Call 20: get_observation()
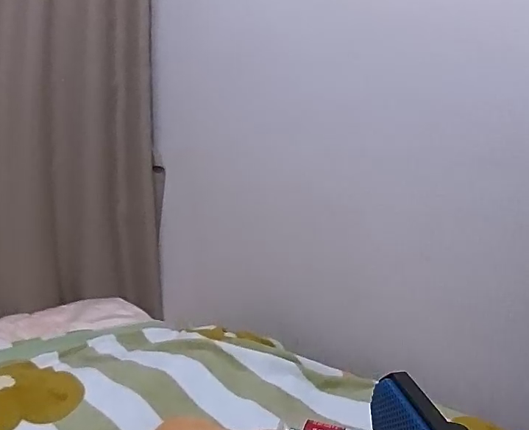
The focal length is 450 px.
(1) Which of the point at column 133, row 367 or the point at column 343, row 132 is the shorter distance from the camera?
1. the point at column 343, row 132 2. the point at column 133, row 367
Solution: 2
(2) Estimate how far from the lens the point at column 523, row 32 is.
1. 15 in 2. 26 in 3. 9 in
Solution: 2
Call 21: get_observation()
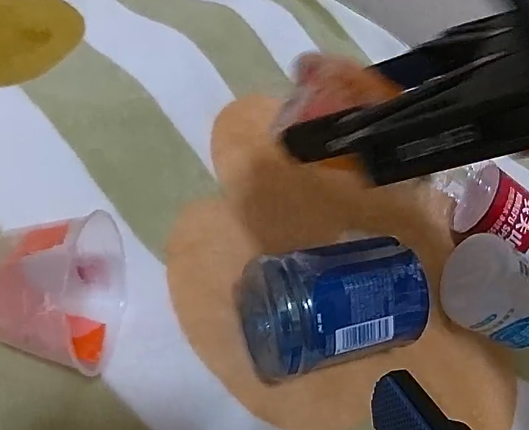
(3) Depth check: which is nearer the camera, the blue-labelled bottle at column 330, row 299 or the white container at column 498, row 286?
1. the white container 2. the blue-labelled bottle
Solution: 2
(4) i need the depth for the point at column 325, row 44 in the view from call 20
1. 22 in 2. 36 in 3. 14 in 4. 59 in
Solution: 2
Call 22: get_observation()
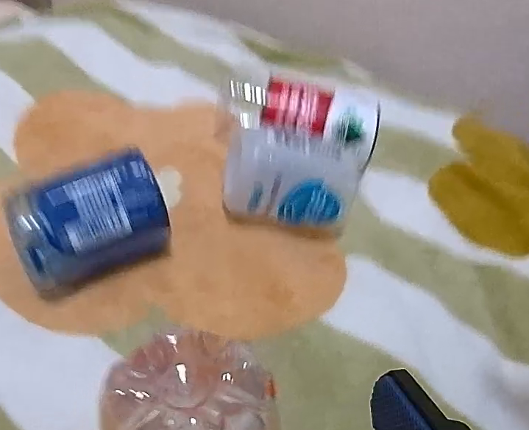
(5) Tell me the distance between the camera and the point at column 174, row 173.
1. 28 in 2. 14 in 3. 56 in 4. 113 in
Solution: 2
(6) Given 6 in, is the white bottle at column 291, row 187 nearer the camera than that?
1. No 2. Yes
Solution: 1
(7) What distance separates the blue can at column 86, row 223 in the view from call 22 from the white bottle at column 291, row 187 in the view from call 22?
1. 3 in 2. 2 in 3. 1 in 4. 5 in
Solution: 4
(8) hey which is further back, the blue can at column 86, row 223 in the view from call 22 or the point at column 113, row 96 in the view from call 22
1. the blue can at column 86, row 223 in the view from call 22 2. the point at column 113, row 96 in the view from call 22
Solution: 2
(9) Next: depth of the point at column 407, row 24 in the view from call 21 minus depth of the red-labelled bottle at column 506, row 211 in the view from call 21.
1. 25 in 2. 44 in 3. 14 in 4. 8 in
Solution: 3
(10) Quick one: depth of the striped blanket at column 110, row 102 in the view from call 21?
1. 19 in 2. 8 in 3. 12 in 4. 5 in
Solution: 3
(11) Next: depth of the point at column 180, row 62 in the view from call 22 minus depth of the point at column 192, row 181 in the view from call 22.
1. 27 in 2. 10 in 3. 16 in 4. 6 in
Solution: 4
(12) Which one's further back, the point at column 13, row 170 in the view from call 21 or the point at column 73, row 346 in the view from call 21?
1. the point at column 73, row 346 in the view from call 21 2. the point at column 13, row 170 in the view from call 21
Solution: 2
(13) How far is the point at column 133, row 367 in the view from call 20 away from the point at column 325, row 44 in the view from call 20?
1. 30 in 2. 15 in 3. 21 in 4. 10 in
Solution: 1
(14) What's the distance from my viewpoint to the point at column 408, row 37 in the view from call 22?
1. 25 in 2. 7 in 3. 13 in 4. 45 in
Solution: 1
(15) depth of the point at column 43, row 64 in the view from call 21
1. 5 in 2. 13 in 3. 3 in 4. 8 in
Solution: 2
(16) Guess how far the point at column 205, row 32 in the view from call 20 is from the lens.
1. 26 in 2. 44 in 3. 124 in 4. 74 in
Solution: 2
